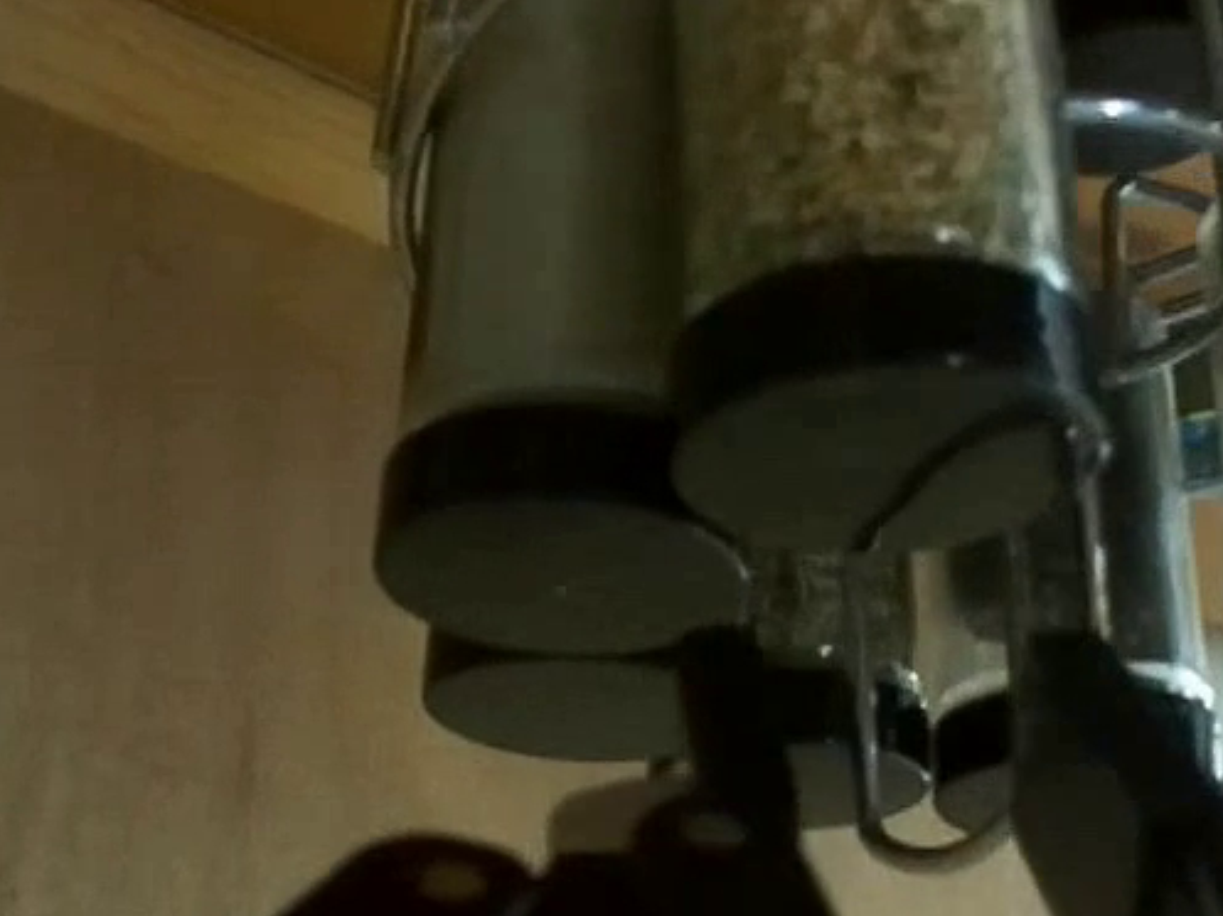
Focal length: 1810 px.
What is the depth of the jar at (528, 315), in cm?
21.6
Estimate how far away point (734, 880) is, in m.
0.121
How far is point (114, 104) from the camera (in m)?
0.443
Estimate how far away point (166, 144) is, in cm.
45.2
